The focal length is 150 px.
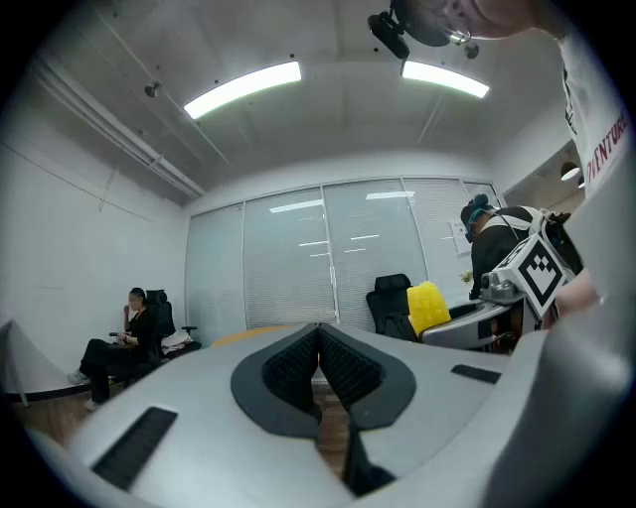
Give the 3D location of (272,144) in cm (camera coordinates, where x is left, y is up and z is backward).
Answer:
(72.5, 177.7, -211.0)

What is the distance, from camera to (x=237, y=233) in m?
1.860

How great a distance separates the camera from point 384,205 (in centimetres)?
168.3

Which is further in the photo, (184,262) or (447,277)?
(184,262)

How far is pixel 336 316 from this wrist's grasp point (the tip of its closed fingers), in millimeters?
1533

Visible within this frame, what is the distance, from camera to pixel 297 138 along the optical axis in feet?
6.792

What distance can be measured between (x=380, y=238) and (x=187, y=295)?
9.072ft

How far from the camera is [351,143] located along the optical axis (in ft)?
6.333

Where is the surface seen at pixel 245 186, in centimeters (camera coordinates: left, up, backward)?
(104.9, 97.8, -199.8)

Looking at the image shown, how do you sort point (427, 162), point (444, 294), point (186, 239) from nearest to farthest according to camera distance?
point (444, 294)
point (427, 162)
point (186, 239)

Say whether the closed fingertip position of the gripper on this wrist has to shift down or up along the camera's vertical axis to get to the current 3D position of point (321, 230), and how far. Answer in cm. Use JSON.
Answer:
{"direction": "up", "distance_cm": 29.8}

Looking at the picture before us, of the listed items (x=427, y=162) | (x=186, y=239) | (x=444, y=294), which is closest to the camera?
(x=444, y=294)

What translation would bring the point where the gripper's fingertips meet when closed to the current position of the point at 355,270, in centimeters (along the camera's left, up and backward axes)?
(-40.4, -14.6, -146.2)

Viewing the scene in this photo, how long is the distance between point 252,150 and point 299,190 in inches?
50.76

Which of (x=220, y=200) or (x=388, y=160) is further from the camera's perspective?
(x=220, y=200)

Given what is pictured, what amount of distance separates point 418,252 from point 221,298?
248.3 cm

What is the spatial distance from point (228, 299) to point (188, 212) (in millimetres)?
1713

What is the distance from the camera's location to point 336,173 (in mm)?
1849

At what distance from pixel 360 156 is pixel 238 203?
6.124 ft

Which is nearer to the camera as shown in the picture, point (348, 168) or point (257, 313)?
point (257, 313)

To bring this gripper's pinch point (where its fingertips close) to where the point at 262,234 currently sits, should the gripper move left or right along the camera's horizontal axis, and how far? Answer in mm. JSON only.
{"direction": "left", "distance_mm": 682}

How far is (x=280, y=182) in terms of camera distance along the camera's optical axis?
1.925 meters

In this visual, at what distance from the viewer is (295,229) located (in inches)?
69.23

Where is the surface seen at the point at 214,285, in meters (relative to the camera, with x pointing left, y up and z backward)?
(1.373, -0.449, -1.756)

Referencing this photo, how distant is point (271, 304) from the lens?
5.296 ft

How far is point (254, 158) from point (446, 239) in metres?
2.993

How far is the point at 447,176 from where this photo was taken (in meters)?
1.649
